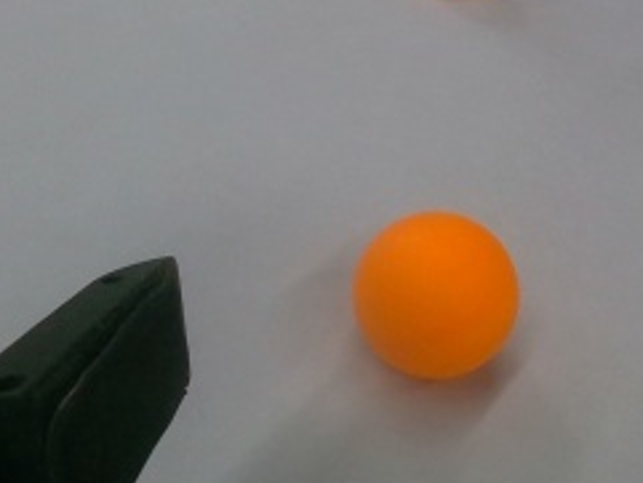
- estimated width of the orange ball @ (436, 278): 37 mm
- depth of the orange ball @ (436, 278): 125 mm
